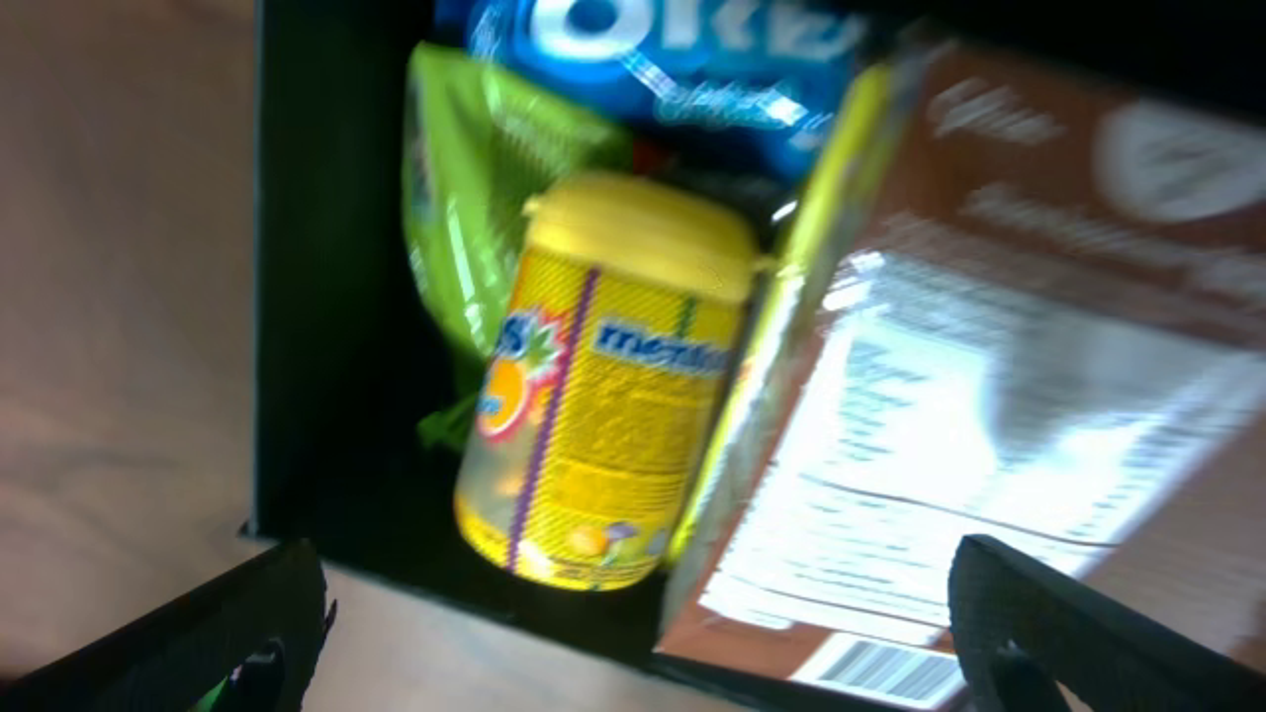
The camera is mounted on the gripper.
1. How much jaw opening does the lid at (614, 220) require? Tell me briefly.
Just about 21 millimetres.
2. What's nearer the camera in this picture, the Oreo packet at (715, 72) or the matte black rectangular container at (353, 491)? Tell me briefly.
The closer one is the Oreo packet.
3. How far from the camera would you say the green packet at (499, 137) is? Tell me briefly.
I'd estimate 161 millimetres.
